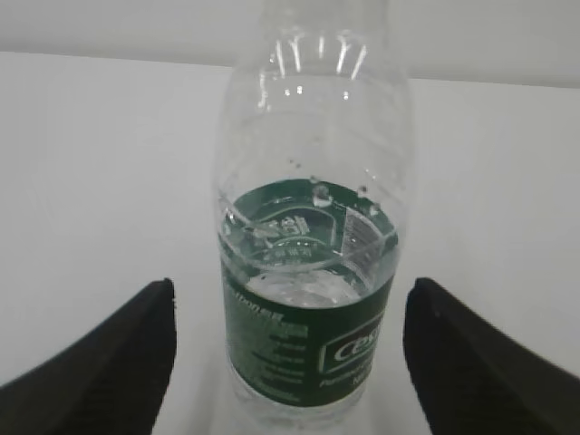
Q1. dist the bottle at (308, 299) to the surface at (522, 24)? Tell me briefly.
A1. Around 0.395m, point to point.

Q2. How much distance separates the camera from the bottle at (308, 299)? Answer in a sentence.
A2. The camera is 0.124m from the bottle at (308, 299).

Q3. Could you estimate how far the surface at (481, 342) is from the camera? Answer in a sentence.
A3. Its depth is about 0.086m.

Q4. Estimate the distance from the camera to the surface at (233, 339). Answer in a sentence.
A4. It's 0.151m away.

Q5. Report the depth value at the surface at (522, 24). Tell me briefly.
A5. Looks like 0.406m.

